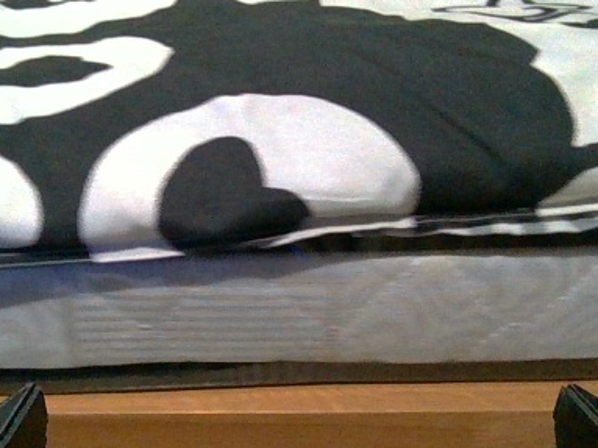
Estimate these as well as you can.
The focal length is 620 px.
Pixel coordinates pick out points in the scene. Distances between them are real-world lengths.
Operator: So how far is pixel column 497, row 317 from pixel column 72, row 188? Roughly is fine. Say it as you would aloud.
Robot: Sixteen centimetres
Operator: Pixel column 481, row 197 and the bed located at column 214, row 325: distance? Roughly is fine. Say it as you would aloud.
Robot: Eleven centimetres
